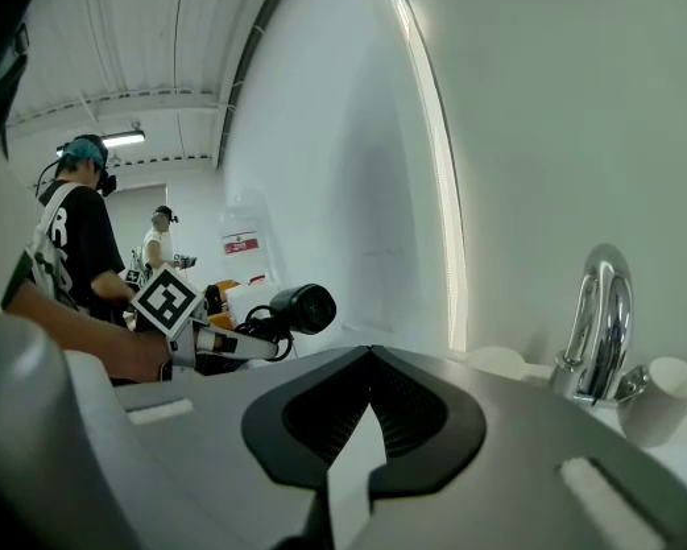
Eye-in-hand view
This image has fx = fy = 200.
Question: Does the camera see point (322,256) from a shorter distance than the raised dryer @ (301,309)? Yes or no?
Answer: no

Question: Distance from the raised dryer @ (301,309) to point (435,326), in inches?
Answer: 11.6

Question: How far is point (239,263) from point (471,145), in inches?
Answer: 45.6

